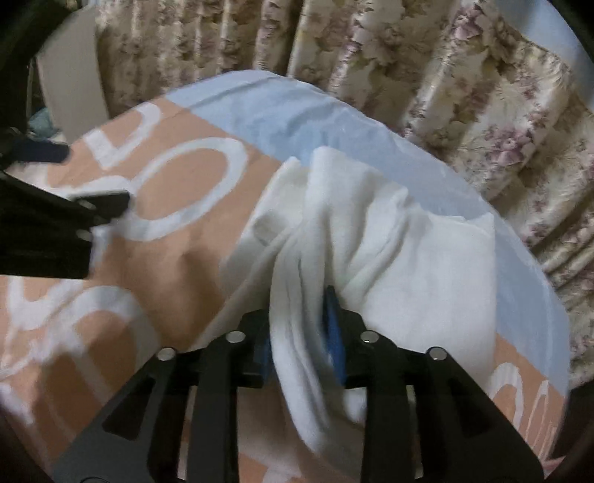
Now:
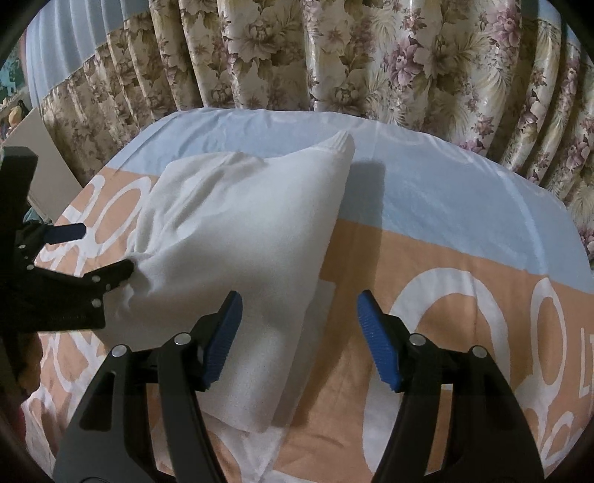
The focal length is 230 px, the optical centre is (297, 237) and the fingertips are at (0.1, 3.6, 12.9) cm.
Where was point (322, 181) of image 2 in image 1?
[496, 277]
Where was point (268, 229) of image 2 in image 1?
[478, 322]
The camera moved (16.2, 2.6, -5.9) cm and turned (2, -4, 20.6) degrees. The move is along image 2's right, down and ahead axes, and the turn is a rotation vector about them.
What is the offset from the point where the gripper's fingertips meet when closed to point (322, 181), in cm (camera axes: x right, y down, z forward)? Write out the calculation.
Match in image 1: (496, 277)
Lens distortion: too large to triangulate
Estimated depth: about 19.5 cm
Right of the camera: about 2.1 cm
Down from the camera: about -4.9 cm
Offset = (right, down, depth) - fingertips = (2.1, -4.9, 19.5) - (0.1, 3.6, 12.9) = (2.0, -8.5, 6.6) cm
Between the fingers? no
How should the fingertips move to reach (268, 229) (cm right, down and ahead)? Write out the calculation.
Match in image 1: (478, 322)
Lens distortion: too large to triangulate
Estimated depth: about 16.7 cm
Right of the camera = (x - centre x) * depth / focal length = (268 - 297) * 16.7 / 230 = -2.1 cm
Down from the camera = (y - centre y) * depth / focal length = (229 - 237) * 16.7 / 230 = -0.6 cm
Offset = (right, down, depth) - fingertips = (-2.1, -0.6, 16.7) - (0.1, 3.6, 12.9) = (-2.2, -4.2, 3.8) cm
Between the fingers? no
